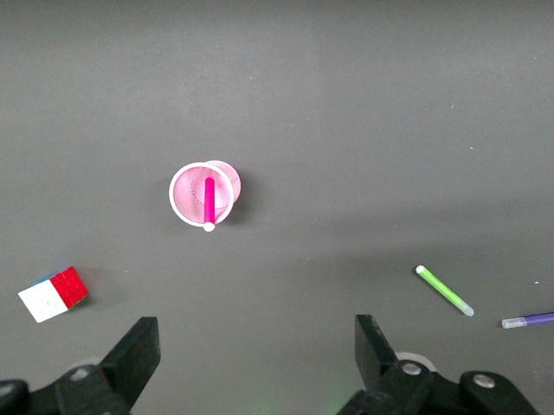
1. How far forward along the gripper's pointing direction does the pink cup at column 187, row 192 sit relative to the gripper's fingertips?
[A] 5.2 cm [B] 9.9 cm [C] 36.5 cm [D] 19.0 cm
[C]
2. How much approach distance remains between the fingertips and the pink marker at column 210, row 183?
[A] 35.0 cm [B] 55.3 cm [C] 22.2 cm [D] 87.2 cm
[A]
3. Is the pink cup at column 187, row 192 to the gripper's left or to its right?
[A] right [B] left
[B]
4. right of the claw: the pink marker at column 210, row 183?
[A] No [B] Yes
[A]
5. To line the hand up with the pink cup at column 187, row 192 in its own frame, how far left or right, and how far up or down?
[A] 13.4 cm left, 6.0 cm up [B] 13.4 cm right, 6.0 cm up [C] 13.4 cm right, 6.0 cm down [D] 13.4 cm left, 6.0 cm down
[A]
